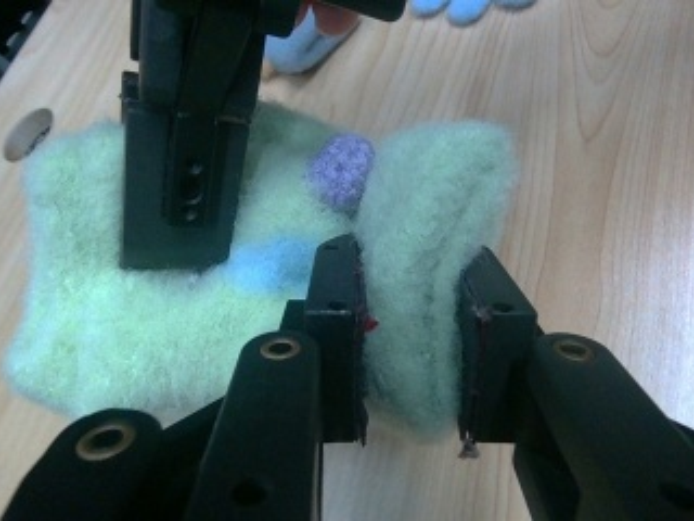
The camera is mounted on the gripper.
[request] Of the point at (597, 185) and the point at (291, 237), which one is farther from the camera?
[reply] point at (597, 185)
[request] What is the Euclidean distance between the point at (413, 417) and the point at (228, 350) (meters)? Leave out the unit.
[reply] 0.037
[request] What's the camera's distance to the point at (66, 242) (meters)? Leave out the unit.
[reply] 0.110
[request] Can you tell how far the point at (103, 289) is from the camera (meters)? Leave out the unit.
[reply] 0.102
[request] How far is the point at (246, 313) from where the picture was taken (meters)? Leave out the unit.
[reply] 0.094
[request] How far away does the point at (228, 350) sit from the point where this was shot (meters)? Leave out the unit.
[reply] 0.092
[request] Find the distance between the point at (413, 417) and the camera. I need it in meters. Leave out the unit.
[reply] 0.082
